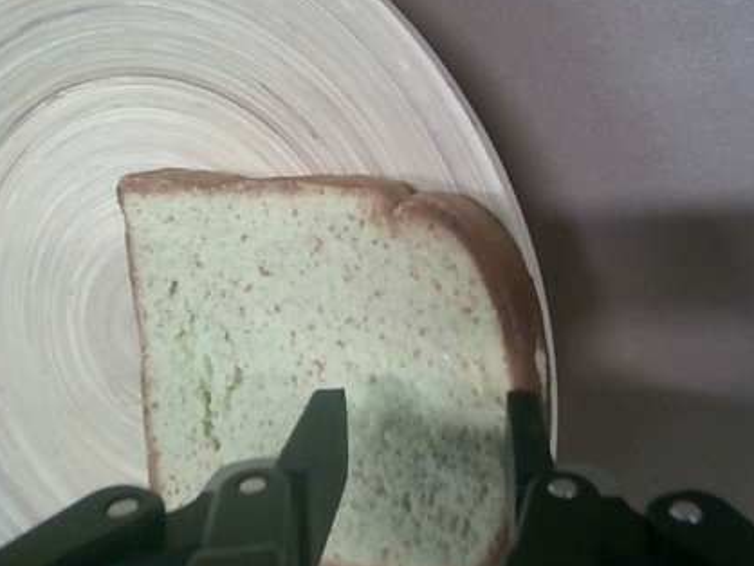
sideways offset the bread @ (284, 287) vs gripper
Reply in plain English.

About 4.1 centimeters to the left, I think.

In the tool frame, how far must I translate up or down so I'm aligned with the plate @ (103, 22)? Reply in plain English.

The gripper should go 10.4 centimeters up.

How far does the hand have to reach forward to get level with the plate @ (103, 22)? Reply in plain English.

About 7.7 centimeters, forward only.

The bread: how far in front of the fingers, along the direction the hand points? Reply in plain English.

2.9 centimeters.

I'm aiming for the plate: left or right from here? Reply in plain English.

The plate? left.

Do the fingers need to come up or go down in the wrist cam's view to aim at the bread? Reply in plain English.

Go up to aim at the bread.

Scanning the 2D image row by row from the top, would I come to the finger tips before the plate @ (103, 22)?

No.

